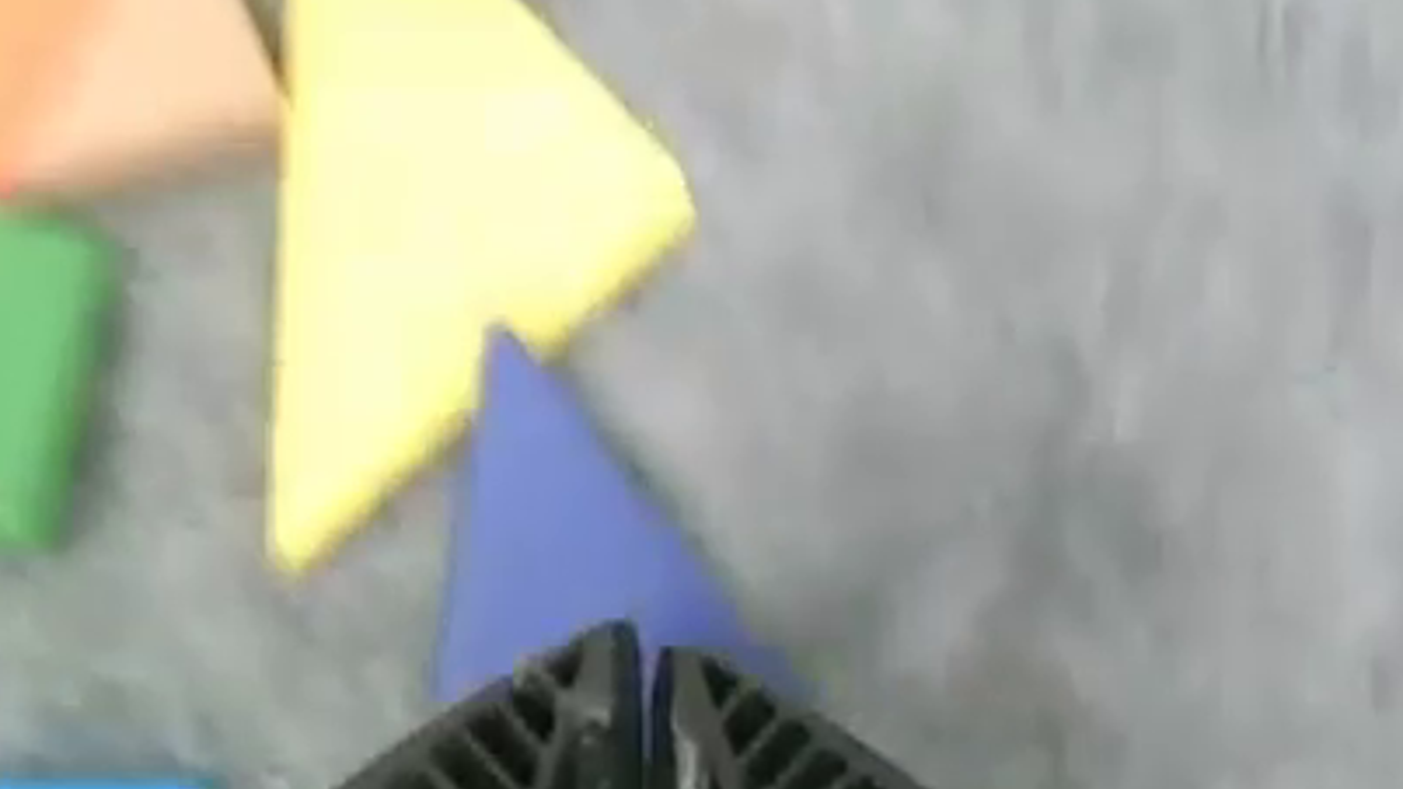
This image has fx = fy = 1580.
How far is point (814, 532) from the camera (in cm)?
19.6
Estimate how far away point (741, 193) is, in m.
0.208
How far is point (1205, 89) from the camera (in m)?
0.239
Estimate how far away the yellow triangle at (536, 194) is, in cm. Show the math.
Actual size ≈ 4.8 cm
Opposite edges: (282, 186), (690, 200)
Size in the image = sqrt((690 - 282)^2 + (200 - 186)^2) = 408 px
Distance = focal length * actual size / size in the image = 1580 * 4.8 / 408 = 18.6 cm
